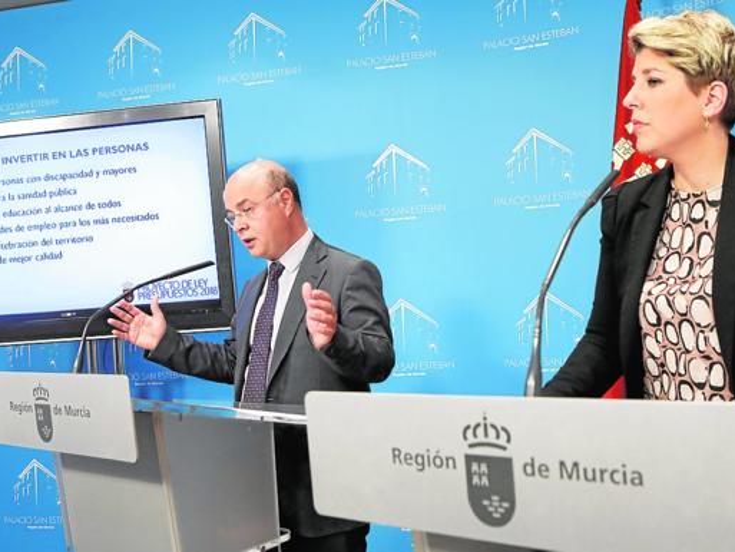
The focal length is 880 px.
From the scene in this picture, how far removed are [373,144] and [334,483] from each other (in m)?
2.59

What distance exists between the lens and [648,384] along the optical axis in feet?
5.33

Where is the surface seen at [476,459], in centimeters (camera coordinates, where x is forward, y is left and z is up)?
(100, -12, -21)

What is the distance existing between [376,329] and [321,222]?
1.34 meters

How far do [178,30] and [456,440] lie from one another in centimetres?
324

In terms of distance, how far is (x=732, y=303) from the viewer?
1.44 meters

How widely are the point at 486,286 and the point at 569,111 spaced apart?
29.1 inches

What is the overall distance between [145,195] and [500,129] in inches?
55.6

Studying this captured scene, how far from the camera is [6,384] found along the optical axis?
196 cm

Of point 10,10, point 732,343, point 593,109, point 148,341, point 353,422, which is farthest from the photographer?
point 10,10

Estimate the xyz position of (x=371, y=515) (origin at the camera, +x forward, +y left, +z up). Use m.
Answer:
(1.10, -0.01, -0.30)

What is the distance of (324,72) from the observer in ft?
12.0

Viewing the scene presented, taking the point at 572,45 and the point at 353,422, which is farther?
the point at 572,45

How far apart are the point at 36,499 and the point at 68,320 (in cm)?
105

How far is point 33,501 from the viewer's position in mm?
4063

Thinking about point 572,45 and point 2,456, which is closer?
point 572,45

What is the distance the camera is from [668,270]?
1.57 metres

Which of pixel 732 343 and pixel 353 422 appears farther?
pixel 732 343

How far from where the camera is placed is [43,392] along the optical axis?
6.11 ft

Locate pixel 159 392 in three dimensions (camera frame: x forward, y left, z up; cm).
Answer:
(392, 92, -52)

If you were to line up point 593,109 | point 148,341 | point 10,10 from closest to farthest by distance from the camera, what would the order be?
point 148,341 < point 593,109 < point 10,10

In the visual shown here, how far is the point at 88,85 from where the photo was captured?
3972 mm

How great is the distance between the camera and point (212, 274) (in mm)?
3407
